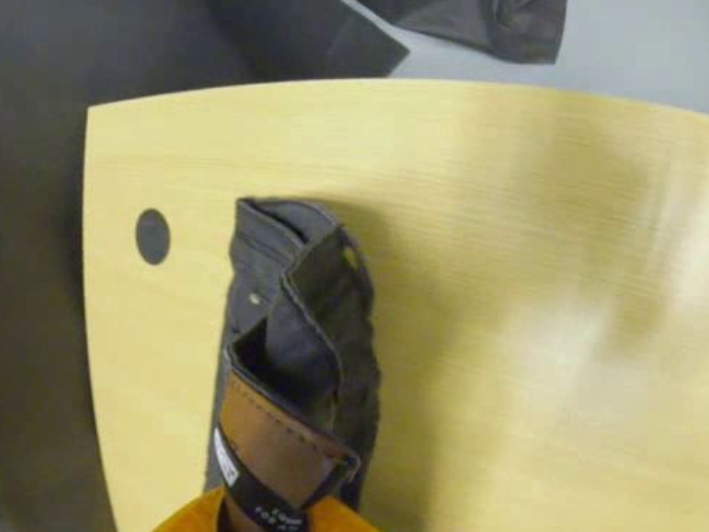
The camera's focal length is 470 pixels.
(1) Need depth of the table near column 601, row 315 from the camera. Round it. Reply in plain English.
Solution: Seen from the camera, the table near column 601, row 315 lies at a depth of 9 inches.
(2) Could you estimate how far pixel column 580, row 406 is from the camera? Round it. Reply in plain English.
Solution: The depth at pixel column 580, row 406 is 9 inches.
(3) Depth order question: does pixel column 399, row 85 come after pixel column 291, row 40 going away from the camera? Reply YES or NO.
Solution: NO.
